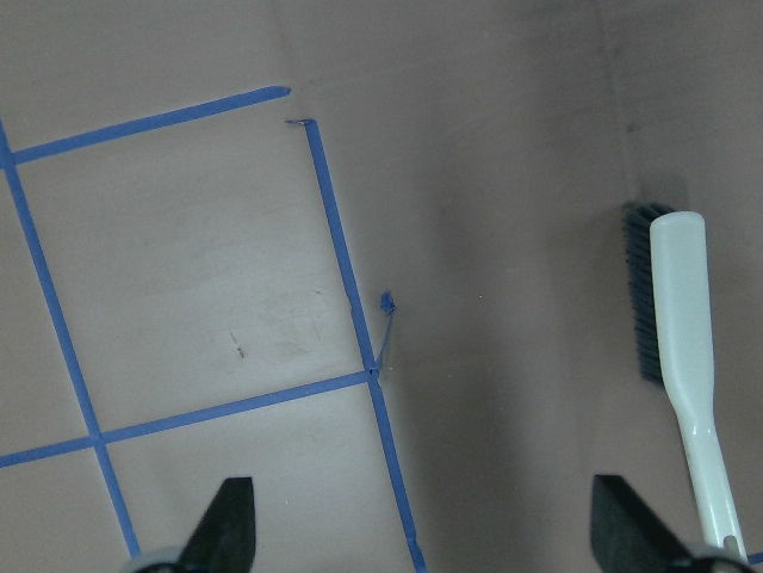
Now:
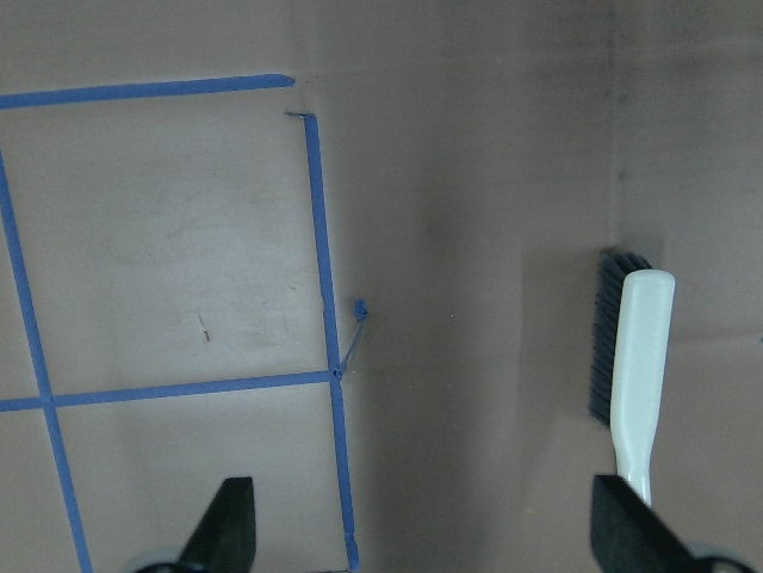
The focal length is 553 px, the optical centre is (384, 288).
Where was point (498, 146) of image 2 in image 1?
[499, 118]
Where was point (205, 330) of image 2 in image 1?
[238, 346]
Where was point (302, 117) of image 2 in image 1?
[302, 123]
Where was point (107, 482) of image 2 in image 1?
[164, 514]
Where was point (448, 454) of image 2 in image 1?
[501, 441]
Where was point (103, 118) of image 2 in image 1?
[116, 156]
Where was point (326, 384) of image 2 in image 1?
[364, 385]
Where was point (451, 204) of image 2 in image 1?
[461, 184]
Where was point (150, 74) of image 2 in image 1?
[154, 107]
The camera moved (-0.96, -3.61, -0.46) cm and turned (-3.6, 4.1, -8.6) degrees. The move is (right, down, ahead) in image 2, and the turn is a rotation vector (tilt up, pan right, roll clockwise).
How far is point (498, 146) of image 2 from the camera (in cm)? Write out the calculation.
In image 1: (499, 118)
Lens distortion: small
Without the rotation = (499, 118) rotated by (3.6, -4.1, 8.6) degrees = (487, 98)
Disparity in y = 98 - 146 = -48 px
Pixels from centre = 98 - 288 = -190 px
Depth = (focal length * move down - pixels from centre * move ahead) / disparity = (553 * (-3.61) - (-190) * (-0.46)) / (-48) = (-1996.33 - 87.4) / (-48) = -2083.73 / (-48) = 43.4 cm
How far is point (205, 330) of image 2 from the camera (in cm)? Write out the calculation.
In image 1: (238, 346)
Lens distortion: small
Without the rotation = (238, 346) rotated by (3.6, -4.1, 8.6) degrees = (191, 286)
Disparity in y = 286 - 330 = -44 px
Pixels from centre = 286 - 288 = -2 px
Depth = (focal length * move down - pixels from centre * move ahead) / disparity = (553 * (-3.61) - (-2) * (-0.46)) / (-44) = (-1996.33 - 0.92) / (-44) = -1997.25 / (-44) = 45.4 cm
